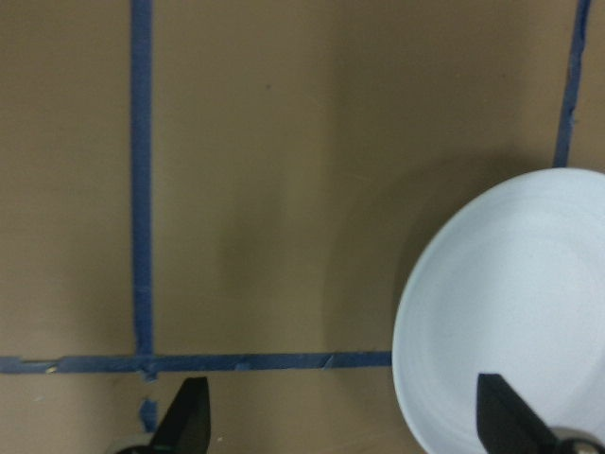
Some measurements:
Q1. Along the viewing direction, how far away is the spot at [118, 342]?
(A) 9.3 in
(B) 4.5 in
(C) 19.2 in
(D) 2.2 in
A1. A

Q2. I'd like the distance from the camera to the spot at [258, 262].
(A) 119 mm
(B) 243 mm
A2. B

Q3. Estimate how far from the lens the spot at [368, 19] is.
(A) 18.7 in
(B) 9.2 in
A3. B

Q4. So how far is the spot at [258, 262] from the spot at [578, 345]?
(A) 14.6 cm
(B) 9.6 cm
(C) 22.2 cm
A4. C

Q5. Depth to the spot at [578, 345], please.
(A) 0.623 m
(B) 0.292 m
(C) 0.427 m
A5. B

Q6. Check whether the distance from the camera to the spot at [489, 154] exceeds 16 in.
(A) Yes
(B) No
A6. B

